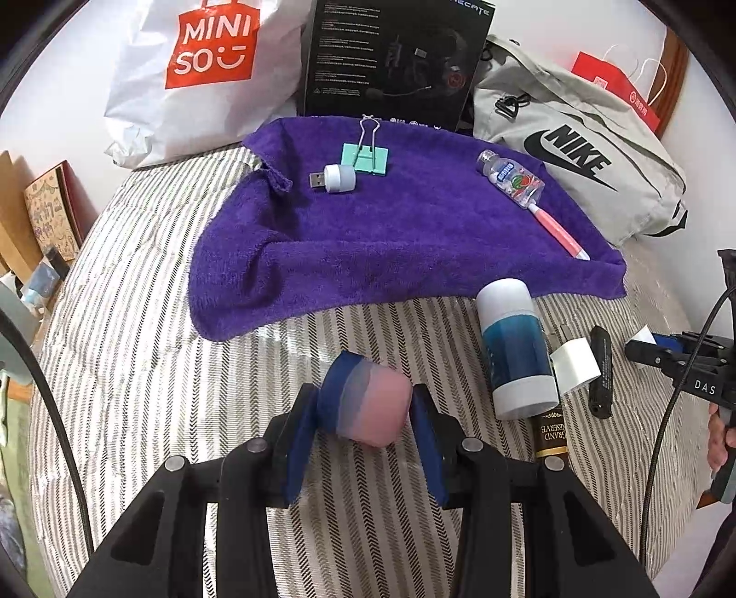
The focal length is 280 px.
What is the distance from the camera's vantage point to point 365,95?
26.0 cm

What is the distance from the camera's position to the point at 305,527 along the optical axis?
9.5 cm

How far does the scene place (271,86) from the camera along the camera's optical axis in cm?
20.5

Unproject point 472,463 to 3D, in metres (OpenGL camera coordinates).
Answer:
(0.031, -0.041, -0.068)

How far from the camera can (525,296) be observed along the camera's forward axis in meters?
0.14

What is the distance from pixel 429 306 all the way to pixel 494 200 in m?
0.17

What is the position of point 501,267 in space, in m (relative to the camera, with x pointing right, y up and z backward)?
(0.082, 0.030, -0.153)

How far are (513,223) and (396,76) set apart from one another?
0.22 m

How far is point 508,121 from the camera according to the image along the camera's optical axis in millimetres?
271

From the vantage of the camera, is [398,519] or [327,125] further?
[327,125]

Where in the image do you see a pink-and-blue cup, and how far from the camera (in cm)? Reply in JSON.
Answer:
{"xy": [368, 402], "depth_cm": 10.4}

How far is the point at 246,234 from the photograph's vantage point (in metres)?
0.12

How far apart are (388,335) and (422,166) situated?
0.20 m

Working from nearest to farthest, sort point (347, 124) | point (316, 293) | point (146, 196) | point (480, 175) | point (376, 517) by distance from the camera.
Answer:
point (376, 517) < point (316, 293) < point (146, 196) < point (347, 124) < point (480, 175)

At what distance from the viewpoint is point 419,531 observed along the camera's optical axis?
9.9 cm

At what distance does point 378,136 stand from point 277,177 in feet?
0.48

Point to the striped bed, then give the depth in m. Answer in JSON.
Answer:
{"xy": [138, 368], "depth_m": 0.119}

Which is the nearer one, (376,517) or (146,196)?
(376,517)

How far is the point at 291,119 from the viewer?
0.734 feet
